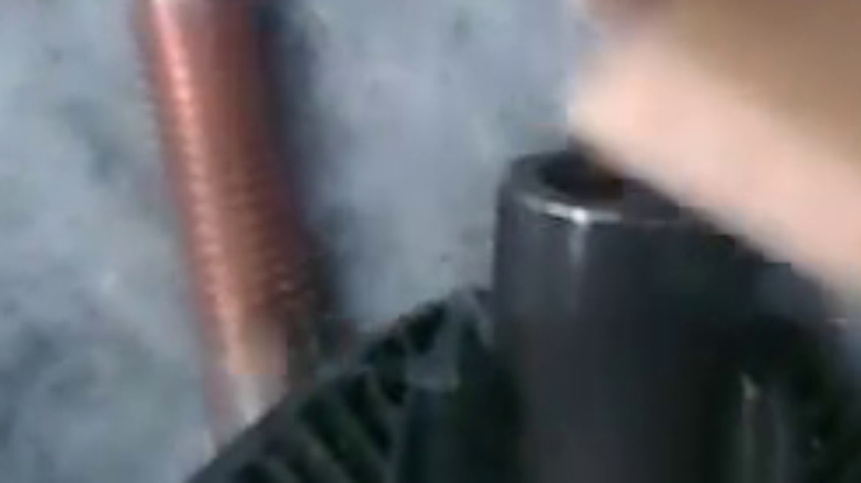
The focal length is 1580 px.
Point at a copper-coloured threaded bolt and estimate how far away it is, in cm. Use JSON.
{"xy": [229, 180], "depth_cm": 13.0}
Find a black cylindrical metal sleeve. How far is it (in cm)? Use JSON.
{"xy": [603, 428], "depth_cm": 11.3}
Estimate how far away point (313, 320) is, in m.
0.137
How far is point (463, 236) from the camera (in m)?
0.136
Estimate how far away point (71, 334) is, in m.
0.143
